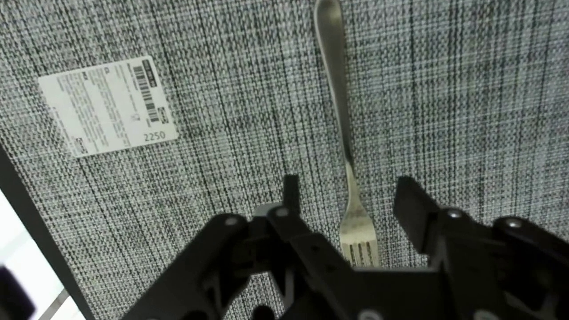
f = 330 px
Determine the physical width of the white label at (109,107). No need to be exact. Around 6 cm, I'd say.
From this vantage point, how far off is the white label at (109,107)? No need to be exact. 17 cm, roughly.
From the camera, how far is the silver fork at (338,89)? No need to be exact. Maybe 17 cm.
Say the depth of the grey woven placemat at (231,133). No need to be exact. Roughly 18 cm.
